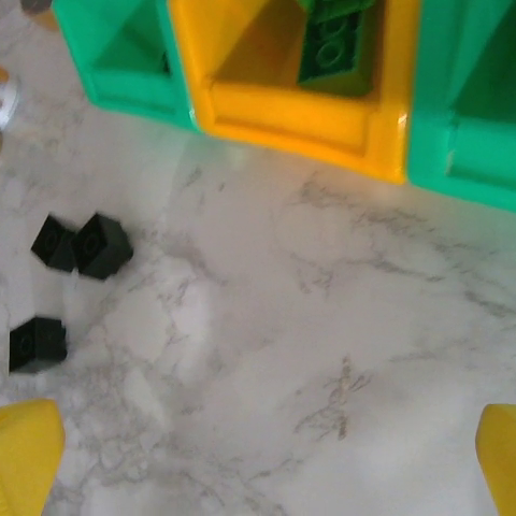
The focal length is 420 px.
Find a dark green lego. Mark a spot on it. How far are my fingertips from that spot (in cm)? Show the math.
Where the fingertips would meet: at (270, 424), depth: about 9.3 cm
Dark green lego: at (338, 58), depth: about 19.9 cm
Ahead = object depth - fingertip depth = 19.9 - 9.3 = 10.6 cm
Right of the fingertips: about 3.3 cm
Down from the fingertips: about -13.2 cm
Total distance = sqrt(ahead^2 + right^2 + down^2) = sqrt(10.6^2 + 3.3^2 + (-13.2)^2) = 17.2 cm
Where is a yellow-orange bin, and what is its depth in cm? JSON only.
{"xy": [240, 45], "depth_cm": 22.5}
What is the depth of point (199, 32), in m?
0.203
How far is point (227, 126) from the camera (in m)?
0.210
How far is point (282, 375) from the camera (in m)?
0.203
